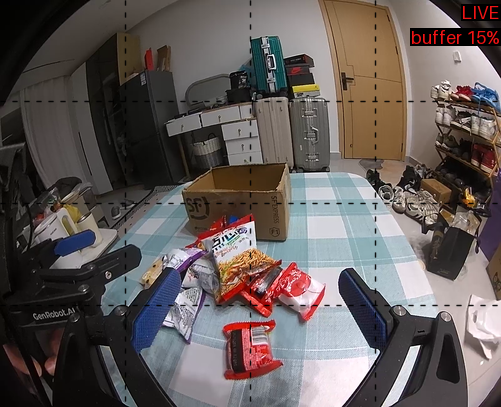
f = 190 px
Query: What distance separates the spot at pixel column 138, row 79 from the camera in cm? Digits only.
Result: 148.3
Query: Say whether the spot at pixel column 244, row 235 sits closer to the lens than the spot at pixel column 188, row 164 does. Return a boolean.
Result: True
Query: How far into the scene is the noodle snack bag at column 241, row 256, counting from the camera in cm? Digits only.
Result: 24.7
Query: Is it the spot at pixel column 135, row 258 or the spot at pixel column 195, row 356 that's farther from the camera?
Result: spot at pixel column 195, row 356
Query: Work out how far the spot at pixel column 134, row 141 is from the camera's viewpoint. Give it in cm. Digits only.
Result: 205.4
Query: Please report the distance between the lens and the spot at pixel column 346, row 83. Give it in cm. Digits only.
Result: 197.9
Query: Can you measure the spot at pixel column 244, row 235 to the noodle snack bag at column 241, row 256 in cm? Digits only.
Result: 3.4
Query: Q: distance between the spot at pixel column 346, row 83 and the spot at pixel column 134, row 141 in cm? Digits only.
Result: 302.6
